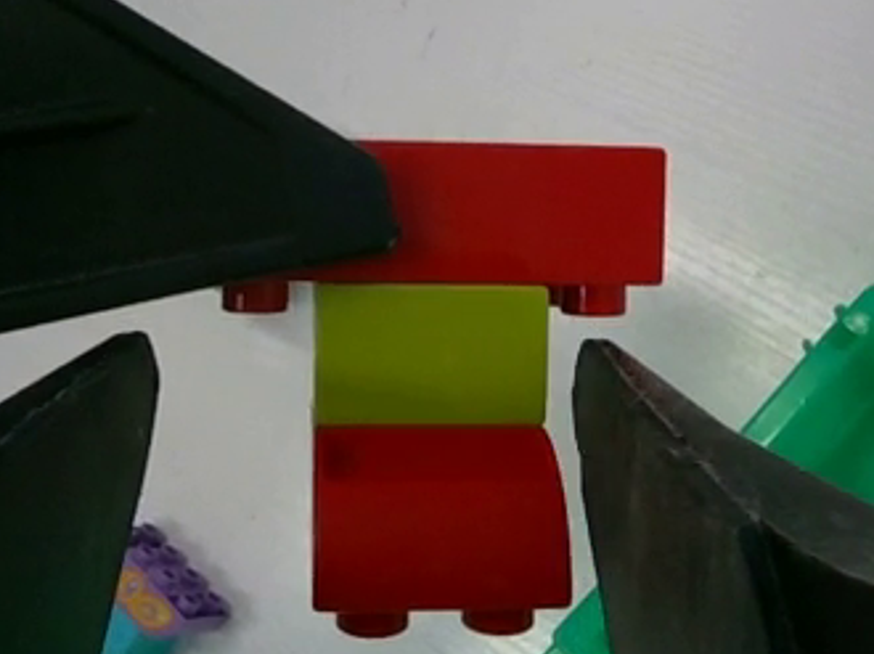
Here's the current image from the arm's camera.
In image terms, the vertical direction the red lego at [433, 517] must move to reach the yellow-green brick at [409, 356] is up.
The gripper backs away from the red lego at [433, 517] by moving to the left.
